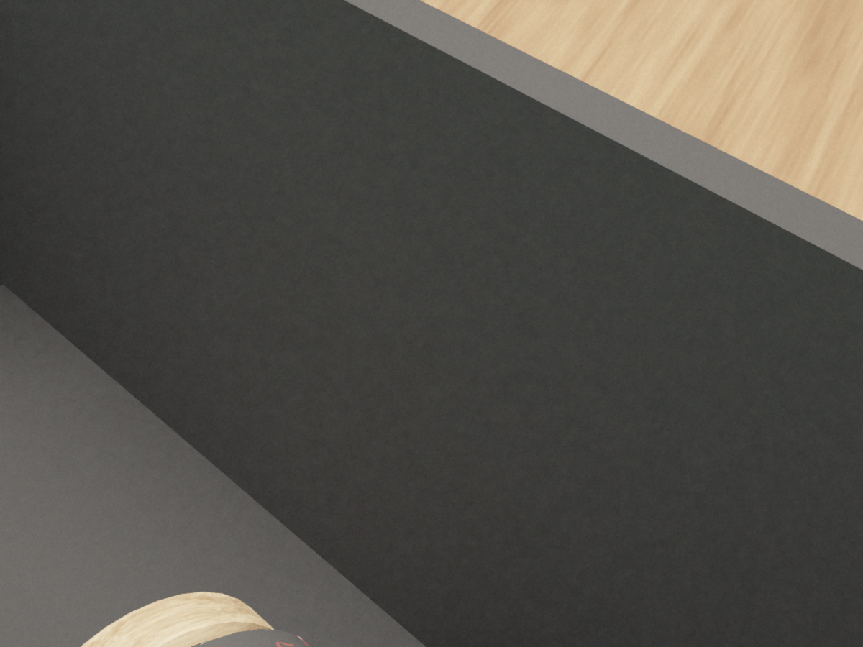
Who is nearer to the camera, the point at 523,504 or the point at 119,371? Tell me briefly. That's the point at 523,504.
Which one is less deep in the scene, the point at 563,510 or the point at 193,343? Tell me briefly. The point at 563,510 is nearer.
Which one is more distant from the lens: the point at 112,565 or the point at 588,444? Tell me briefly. The point at 112,565 is more distant.
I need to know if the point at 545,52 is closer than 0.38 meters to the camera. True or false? false
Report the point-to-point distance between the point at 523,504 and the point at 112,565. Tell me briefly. 0.137 meters or so.
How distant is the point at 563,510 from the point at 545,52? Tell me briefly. Close to 0.357 meters.
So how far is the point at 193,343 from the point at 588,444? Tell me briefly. They're about 0.154 meters apart.
